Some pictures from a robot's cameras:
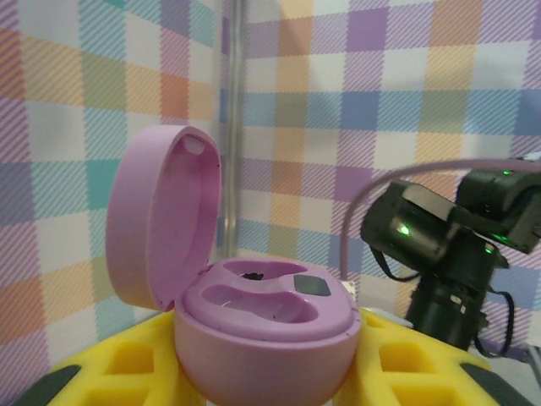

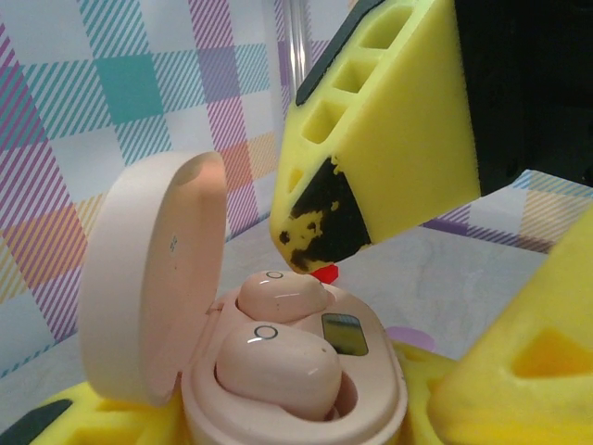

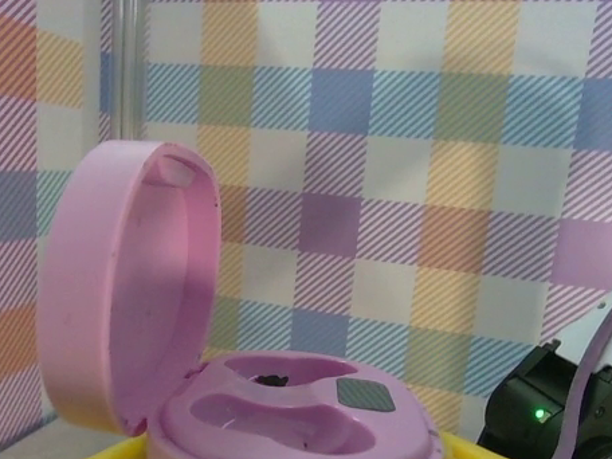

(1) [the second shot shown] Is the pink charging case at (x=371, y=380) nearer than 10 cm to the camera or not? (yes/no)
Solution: yes
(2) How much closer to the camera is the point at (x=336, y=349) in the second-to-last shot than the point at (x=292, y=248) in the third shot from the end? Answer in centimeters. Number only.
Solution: 84.6
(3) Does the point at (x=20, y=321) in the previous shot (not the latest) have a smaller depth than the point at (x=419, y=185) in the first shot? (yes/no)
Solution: no
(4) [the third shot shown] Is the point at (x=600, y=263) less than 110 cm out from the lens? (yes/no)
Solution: yes
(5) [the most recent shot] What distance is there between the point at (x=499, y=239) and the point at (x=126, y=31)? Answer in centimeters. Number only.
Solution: 62.4
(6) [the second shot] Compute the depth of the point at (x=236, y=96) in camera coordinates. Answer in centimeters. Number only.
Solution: 69.6
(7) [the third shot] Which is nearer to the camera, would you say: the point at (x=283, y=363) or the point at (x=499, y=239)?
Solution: point at (x=283, y=363)
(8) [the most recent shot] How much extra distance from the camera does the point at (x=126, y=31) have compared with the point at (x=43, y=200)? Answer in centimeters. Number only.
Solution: 10.5
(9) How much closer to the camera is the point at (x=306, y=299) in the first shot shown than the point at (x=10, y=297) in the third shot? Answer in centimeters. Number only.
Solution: 58.6
